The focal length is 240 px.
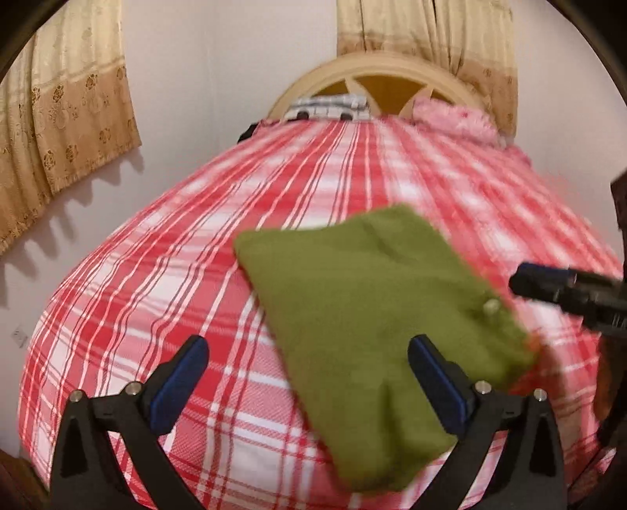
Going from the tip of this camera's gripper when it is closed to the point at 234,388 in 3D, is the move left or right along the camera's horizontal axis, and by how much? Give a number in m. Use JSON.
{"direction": "left", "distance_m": 0.060}

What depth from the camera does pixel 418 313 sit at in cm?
16.9

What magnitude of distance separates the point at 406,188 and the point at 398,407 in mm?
435

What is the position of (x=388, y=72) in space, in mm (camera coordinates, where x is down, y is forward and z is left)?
(-1405, 1227, -598)

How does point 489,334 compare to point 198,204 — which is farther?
point 198,204

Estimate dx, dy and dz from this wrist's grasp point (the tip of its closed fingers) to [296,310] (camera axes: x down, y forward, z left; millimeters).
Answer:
(1, 62, 8)

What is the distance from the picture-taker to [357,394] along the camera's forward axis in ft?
0.429

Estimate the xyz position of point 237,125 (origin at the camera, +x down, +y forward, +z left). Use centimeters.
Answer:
(-122.5, 176.0, 59.2)

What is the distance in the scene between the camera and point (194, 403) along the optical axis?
0.551 feet

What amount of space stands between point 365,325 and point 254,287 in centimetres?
12.6

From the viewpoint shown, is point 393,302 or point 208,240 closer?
point 393,302

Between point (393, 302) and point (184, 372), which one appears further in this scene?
point (393, 302)

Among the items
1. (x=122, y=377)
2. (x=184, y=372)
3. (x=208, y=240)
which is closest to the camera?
(x=184, y=372)

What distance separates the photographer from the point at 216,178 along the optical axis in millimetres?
561

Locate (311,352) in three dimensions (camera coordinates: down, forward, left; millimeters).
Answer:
(60, 163, -4)

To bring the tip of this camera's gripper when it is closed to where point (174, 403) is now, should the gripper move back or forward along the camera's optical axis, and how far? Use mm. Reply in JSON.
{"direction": "back", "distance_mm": 60}

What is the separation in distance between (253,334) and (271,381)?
5.1 centimetres

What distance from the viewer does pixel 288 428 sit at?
0.503 ft

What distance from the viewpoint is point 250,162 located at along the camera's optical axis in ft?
2.056

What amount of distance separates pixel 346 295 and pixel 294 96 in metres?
1.880

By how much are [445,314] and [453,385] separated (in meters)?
0.114

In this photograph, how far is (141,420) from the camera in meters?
0.049

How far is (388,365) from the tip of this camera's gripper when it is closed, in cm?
6.2

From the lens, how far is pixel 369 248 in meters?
0.250

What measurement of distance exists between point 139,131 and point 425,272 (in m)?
1.636

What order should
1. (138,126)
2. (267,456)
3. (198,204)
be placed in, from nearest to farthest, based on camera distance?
(267,456)
(198,204)
(138,126)

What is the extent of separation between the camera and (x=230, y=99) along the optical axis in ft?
5.278
